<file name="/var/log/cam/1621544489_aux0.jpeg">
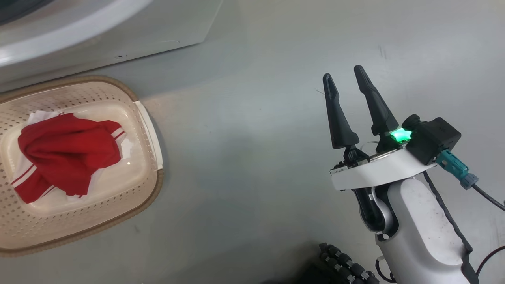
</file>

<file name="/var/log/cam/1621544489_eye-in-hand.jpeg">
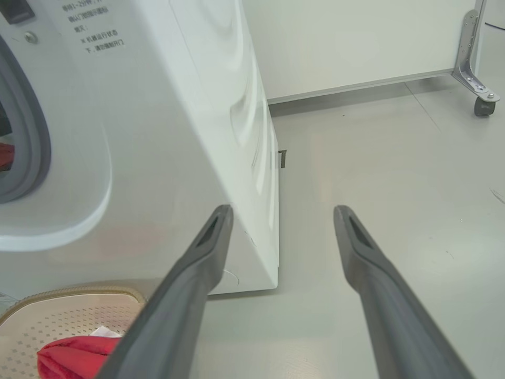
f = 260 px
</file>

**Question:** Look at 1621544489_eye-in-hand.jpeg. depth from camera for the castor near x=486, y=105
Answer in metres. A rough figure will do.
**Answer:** About 0.64 metres

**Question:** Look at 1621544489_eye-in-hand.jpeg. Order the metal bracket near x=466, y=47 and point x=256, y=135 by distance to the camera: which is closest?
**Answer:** Point x=256, y=135

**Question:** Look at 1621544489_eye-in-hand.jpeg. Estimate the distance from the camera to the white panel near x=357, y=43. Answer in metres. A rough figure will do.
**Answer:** About 0.72 metres

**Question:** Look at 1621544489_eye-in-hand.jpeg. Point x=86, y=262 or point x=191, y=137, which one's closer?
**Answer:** Point x=191, y=137

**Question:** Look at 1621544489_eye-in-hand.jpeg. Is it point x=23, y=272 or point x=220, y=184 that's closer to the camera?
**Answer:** Point x=220, y=184

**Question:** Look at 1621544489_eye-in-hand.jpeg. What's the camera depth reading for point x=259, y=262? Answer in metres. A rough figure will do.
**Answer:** About 0.38 metres

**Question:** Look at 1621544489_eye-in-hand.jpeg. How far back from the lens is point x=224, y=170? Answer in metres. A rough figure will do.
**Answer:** About 0.28 metres

